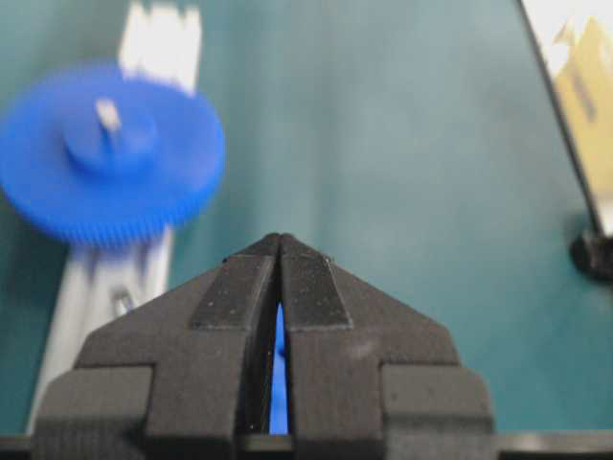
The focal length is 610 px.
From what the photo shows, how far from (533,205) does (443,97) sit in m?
0.135

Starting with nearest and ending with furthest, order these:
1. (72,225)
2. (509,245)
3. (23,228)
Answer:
1. (72,225)
2. (23,228)
3. (509,245)

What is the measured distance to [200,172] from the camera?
397mm

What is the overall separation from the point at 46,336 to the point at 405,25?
45.8 cm

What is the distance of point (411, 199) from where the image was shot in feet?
1.602

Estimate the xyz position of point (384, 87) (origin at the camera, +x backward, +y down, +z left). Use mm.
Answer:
(-563, -128, -83)

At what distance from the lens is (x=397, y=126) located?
1.757 ft

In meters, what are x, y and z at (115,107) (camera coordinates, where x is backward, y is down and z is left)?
(-0.411, -0.080, 0.121)

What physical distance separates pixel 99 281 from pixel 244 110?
0.660ft

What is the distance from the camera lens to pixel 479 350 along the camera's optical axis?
418mm

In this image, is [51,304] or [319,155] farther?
[319,155]

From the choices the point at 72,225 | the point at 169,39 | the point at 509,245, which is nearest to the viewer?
the point at 72,225

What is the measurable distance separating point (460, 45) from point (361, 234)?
0.901 ft

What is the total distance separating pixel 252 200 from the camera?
1.520ft

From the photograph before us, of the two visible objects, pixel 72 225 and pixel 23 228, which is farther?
pixel 23 228

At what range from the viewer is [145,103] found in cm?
42.4

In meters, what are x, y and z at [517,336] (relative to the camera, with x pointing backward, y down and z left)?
(-0.429, 0.078, -0.157)

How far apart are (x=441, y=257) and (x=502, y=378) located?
0.322 ft

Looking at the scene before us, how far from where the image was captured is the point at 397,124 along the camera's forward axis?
53.7 cm

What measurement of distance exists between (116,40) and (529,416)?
1.483ft

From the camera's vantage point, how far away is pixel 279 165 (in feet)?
1.602

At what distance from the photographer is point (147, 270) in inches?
15.44
